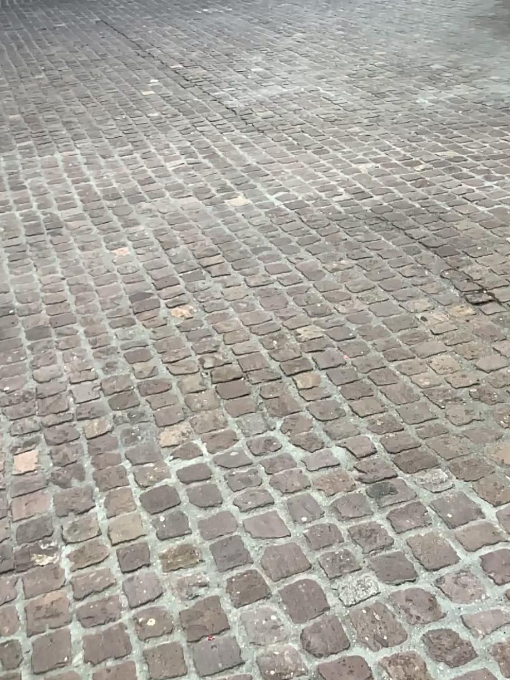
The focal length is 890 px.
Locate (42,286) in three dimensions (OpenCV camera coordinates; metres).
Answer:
(-0.86, -0.22, 3.59)

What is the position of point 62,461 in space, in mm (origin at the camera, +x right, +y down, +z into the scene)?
(-535, 339, 2487)

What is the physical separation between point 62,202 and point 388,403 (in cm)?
246

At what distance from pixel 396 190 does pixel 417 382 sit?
5.63 feet

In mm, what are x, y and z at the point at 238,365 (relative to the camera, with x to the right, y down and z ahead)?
(-54, 83, 2865)

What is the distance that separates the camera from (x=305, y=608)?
75.4 inches

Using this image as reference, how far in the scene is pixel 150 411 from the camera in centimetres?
267

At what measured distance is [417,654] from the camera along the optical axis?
70.0 inches

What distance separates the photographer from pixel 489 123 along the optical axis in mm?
4966

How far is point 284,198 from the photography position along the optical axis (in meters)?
4.20

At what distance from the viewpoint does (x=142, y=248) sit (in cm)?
383

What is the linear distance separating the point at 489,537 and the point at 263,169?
9.52 ft

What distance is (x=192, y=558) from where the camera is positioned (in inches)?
82.1

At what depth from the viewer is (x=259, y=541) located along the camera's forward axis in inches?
83.2

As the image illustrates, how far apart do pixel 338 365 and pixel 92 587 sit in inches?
43.6

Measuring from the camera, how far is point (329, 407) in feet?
8.52
